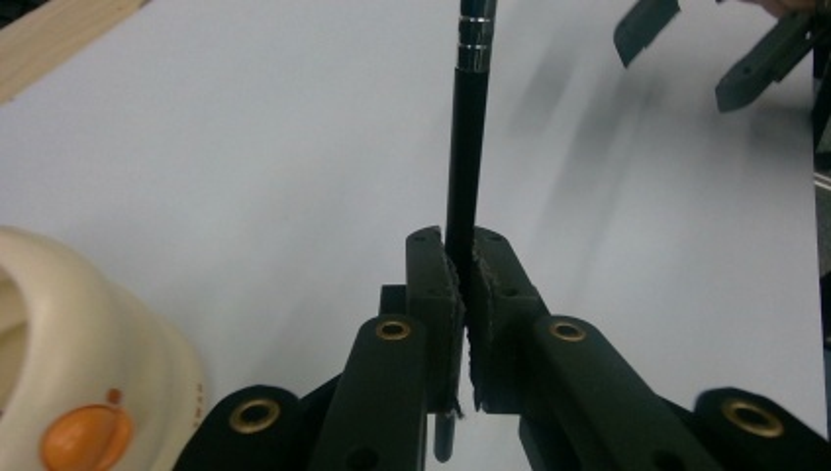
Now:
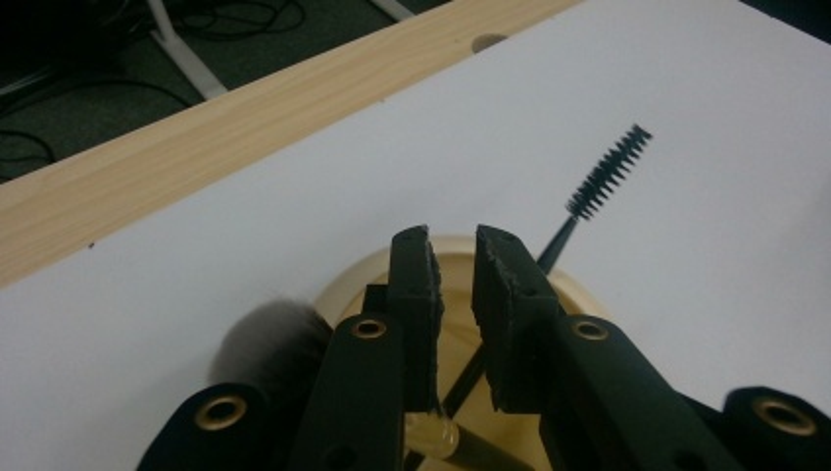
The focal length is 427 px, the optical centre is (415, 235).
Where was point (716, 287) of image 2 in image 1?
[385, 179]
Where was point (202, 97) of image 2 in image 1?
out of view
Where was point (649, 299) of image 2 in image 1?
[322, 211]
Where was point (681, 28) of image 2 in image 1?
out of view
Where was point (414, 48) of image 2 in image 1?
[70, 28]
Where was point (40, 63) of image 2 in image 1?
out of view
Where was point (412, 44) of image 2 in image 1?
[66, 24]
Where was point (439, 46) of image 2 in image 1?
[101, 19]
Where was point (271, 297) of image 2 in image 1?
out of view
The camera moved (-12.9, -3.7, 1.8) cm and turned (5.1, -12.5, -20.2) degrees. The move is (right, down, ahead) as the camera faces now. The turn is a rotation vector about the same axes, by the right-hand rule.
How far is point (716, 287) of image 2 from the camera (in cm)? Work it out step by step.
Same point in image 1: (385, 179)
Lens distortion: small
Without the rotation = (385, 179) rotated by (-5.1, 12.5, 20.2) degrees = (491, 226)
Shift in x = 491 − 716 = -225 px
Pixels from centre = 491 − 415 = 76 px
Depth = (focal length × move right − pixels from centre × move ahead) ÷ shift = (427 × (-12.9) − 76 × 1.8) ÷ (-225) = (-5508.3 − 136.8) ÷ (-225) = -5645.1 ÷ (-225) = 25.1 cm
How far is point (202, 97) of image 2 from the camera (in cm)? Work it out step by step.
Same point in image 1: out of view, so can't triangulate
Depth ≈ 126.4 cm
